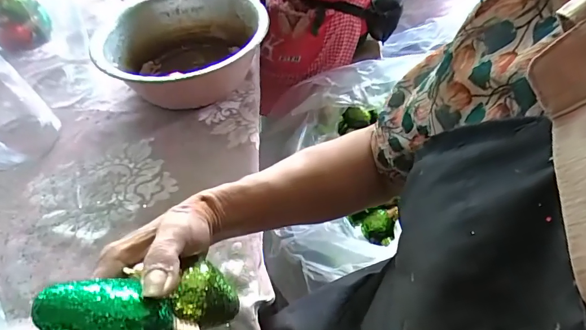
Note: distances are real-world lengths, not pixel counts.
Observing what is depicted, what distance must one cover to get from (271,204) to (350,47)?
28.16 inches

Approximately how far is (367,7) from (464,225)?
0.887 metres

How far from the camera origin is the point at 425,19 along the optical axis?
1.620 meters

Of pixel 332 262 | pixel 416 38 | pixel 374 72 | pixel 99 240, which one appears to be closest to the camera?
pixel 99 240

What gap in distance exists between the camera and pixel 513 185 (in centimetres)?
17.6

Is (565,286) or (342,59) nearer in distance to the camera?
(565,286)

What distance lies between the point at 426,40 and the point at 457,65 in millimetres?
1290

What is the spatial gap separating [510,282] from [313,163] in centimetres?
21.9

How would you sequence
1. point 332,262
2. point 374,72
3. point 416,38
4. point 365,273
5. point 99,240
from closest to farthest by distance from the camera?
1. point 365,273
2. point 99,240
3. point 332,262
4. point 374,72
5. point 416,38

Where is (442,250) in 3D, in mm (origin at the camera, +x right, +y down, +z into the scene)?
(71, 41, 187)

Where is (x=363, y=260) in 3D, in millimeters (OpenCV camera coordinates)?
(112, 151, 616)

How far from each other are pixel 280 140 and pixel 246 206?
1.778ft

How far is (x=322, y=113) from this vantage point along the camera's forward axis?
0.894 m

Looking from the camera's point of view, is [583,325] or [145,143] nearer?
[583,325]

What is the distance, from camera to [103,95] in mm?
681

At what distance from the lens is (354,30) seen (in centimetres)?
92.8

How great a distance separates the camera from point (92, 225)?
49.9cm

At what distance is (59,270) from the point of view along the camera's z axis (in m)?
0.460

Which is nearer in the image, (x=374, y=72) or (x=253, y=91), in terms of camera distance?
(x=253, y=91)

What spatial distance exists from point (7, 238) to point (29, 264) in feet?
0.195

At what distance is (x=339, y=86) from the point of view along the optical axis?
0.864 meters

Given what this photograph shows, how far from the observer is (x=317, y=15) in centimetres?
88.9

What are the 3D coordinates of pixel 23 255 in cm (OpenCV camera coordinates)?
(-34.0, 11.4, 47.8)
